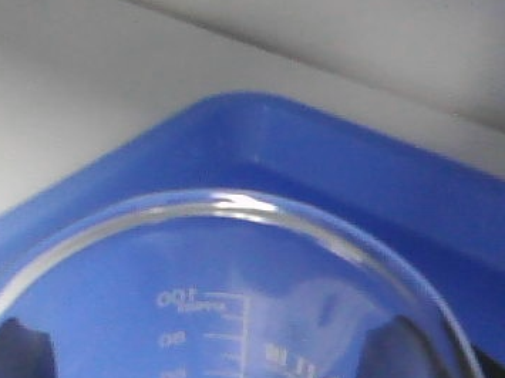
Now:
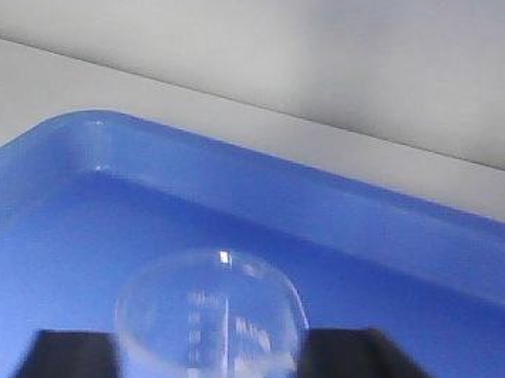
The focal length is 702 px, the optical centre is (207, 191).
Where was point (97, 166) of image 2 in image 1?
[254, 157]
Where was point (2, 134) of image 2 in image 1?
[145, 109]
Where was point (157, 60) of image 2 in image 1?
[310, 43]
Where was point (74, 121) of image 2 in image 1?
[235, 104]
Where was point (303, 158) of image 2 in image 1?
[485, 171]
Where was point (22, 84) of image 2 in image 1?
[163, 56]
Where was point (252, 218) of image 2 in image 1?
[435, 236]
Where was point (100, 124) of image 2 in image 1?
[263, 110]
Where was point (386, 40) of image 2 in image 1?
out of view
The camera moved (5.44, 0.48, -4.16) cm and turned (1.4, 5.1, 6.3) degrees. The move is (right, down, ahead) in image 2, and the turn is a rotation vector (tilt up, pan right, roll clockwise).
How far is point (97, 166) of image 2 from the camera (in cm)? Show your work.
Match in image 1: (254, 157)
Lens distortion: small
Corrected for the turn = (254, 157) rotated by (-1.4, -5.1, -6.3) degrees = (188, 173)
Disparity in x = 188 - 97 = 91 px
Pixels from centre = 188 - 207 = -19 px
Depth = (focal length * move right - pixels from centre * move ahead) / disparity = (702 * 5.44 - (-19) * (-4.16)) / 91 = (3818.88 - 79.04) / 91 = 3739.84 / 91 = 41.1 cm
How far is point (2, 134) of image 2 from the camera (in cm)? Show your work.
Match in image 1: (145, 109)
Lens distortion: small
Corrected for the turn = (145, 109) rotated by (-1.4, -5.1, -6.3) degrees = (74, 136)
Disparity in x = 74 - 2 = 72 px
Pixels from centre = 74 - 207 = -133 px
Depth = (focal length * move right - pixels from centre * move ahead) / disparity = (702 * 5.44 - (-133) * (-4.16)) / 72 = (3818.88 - 553.28) / 72 = 3265.6 / 72 = 45.4 cm
